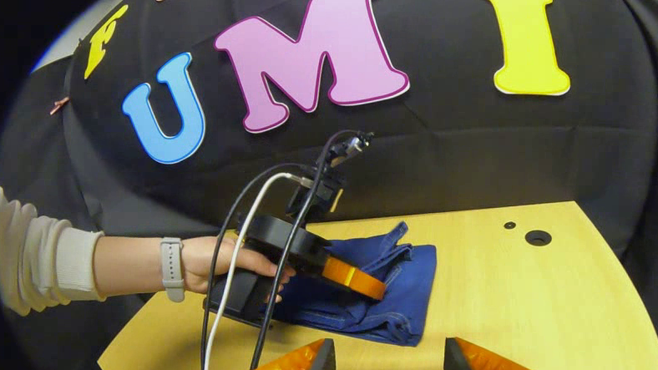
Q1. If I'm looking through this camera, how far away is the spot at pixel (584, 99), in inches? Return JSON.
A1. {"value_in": 12.0}

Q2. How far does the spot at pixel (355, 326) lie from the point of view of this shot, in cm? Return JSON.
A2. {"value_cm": 32.8}

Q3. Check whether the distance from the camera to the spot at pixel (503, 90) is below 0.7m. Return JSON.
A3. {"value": true}

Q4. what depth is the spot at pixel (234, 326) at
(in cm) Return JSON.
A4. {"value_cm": 41.1}

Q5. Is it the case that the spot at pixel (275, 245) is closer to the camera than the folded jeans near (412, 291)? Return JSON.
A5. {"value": true}

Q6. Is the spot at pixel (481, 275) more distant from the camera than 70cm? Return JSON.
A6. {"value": false}

